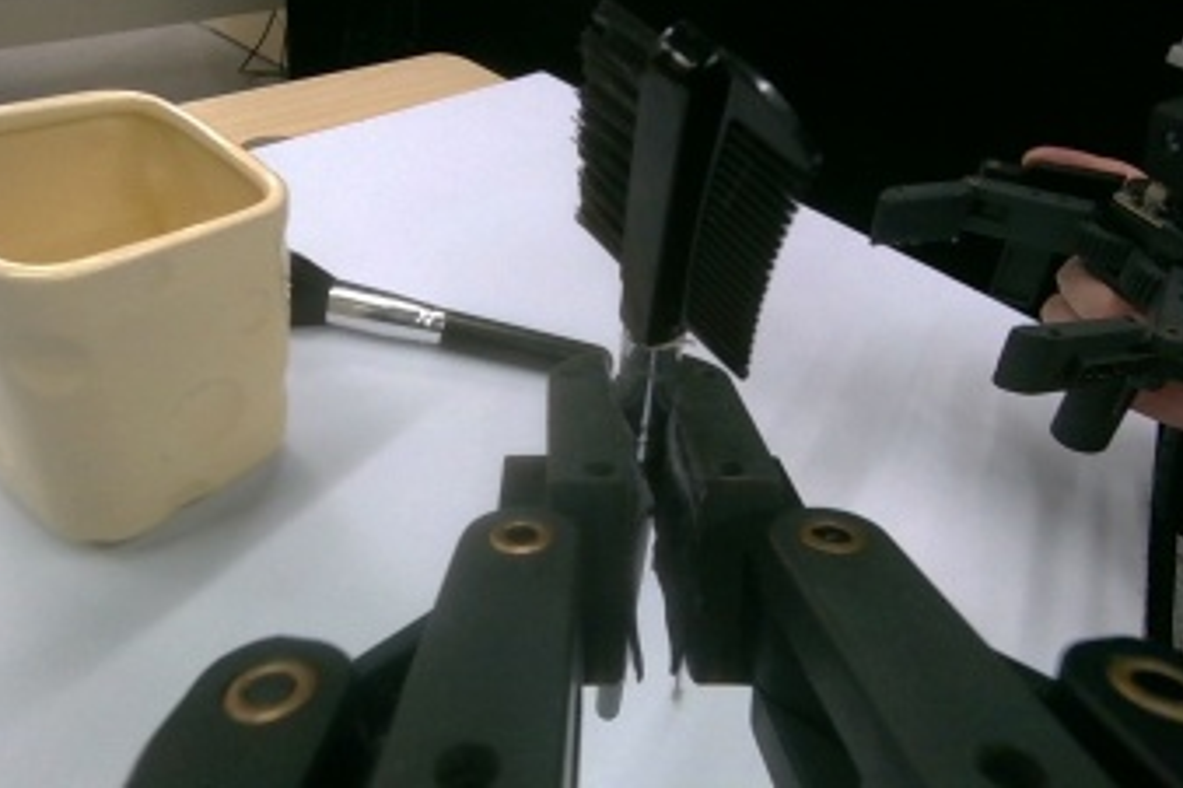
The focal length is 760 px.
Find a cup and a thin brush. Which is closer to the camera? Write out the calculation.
Cup: at (89, 218), depth ≈ 24.6 cm
Thin brush: at (330, 302), depth ≈ 32.7 cm
Comparison: 24.6 < 32.7
Answer: cup
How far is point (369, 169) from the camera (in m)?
0.447
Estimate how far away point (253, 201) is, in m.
0.224
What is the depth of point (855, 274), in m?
0.489
